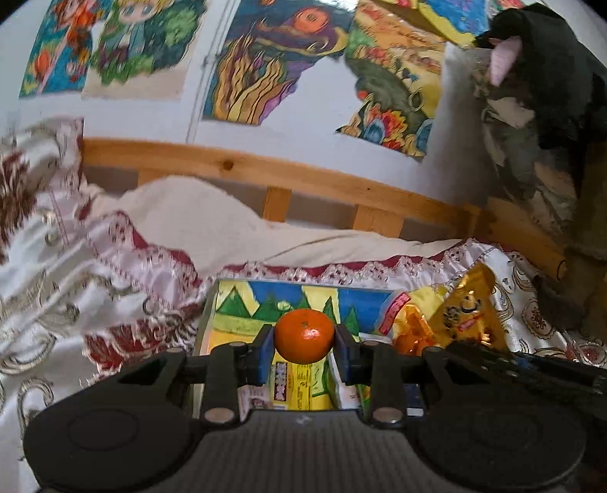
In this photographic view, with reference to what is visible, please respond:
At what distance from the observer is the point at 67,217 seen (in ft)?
1.01

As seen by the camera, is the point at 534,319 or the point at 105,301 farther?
the point at 534,319

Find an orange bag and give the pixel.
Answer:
(412, 326)

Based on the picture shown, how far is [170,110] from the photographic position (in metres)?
0.51

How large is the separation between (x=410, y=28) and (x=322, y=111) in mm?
344

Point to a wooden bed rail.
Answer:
(302, 176)

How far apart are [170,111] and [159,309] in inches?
16.64

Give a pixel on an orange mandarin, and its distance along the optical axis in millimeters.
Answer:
[304, 335], 136 millimeters

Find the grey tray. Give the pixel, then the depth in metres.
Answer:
[204, 323], 0.304 metres

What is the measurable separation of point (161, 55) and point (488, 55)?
2.289 ft

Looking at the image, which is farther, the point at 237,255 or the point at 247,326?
the point at 237,255

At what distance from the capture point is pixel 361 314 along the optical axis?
0.40 meters

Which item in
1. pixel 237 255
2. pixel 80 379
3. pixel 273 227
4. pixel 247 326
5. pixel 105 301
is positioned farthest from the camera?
pixel 273 227

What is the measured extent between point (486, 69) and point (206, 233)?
0.66 m

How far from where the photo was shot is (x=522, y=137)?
0.44 m

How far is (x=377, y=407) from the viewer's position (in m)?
0.06

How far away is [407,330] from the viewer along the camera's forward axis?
30.8cm

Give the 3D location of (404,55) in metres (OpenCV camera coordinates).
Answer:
(0.241, -0.466, 0.553)

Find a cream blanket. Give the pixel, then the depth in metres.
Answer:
(209, 218), 0.460 metres

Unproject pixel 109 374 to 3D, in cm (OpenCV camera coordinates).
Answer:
(-17.3, 11.0, 19.3)

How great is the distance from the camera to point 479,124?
2.091 feet

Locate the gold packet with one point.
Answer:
(470, 315)

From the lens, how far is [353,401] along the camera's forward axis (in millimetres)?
228
